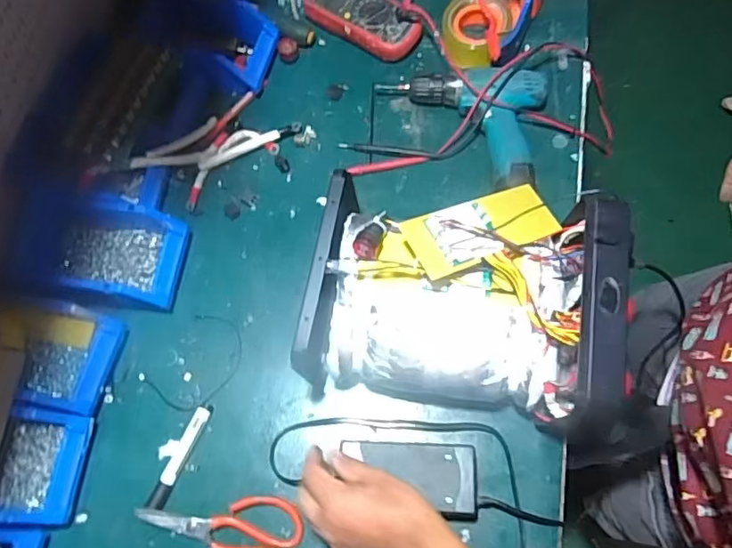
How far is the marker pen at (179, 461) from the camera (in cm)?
65.0
